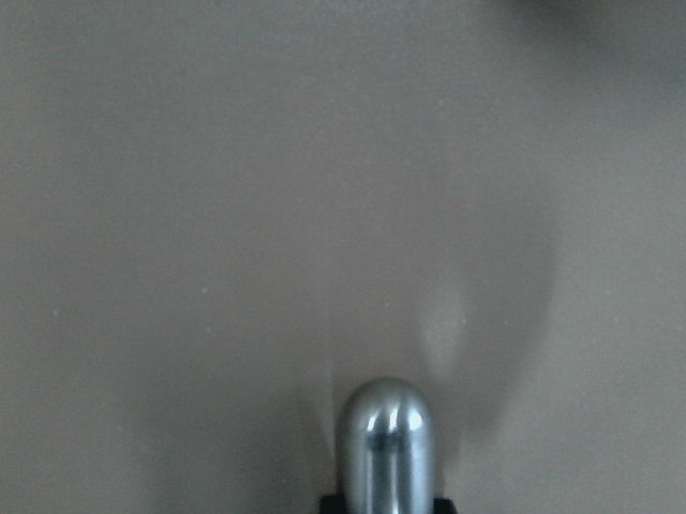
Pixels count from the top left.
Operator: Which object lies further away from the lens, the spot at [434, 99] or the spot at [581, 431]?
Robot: The spot at [581, 431].
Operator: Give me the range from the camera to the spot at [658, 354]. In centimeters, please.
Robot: 14.4 cm.
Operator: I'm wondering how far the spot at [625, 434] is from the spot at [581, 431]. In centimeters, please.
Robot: 1.4 cm.
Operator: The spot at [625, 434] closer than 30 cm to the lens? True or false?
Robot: True.
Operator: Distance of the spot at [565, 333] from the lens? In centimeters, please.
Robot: 14.1 cm.
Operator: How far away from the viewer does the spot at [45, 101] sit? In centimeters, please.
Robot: 12.1 cm.
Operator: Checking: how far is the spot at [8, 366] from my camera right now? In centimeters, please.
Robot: 13.6 cm.
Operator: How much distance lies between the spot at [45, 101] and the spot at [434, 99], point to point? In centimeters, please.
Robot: 9.6 cm.
